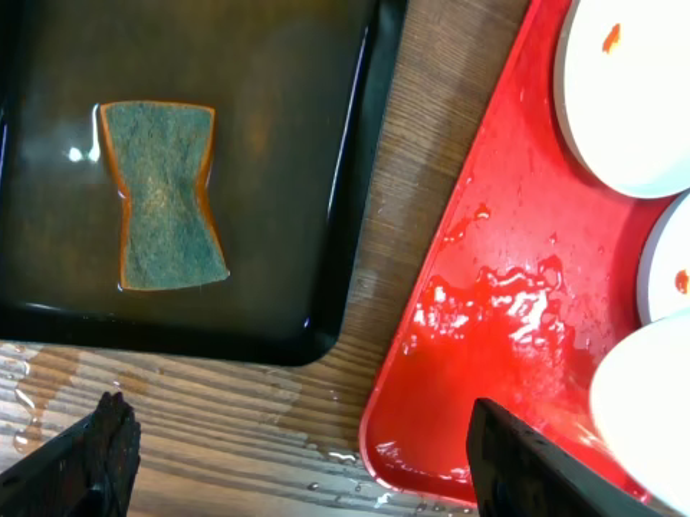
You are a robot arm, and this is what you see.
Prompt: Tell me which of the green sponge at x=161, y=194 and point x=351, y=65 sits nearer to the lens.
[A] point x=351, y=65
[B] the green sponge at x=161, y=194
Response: B

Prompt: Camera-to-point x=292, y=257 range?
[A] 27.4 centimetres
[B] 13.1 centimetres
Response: A

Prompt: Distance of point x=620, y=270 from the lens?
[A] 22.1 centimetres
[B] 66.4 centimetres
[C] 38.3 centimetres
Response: C

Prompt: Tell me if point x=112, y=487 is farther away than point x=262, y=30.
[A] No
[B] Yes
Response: A

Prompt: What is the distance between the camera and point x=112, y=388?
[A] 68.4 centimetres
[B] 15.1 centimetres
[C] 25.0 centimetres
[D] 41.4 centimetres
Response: C

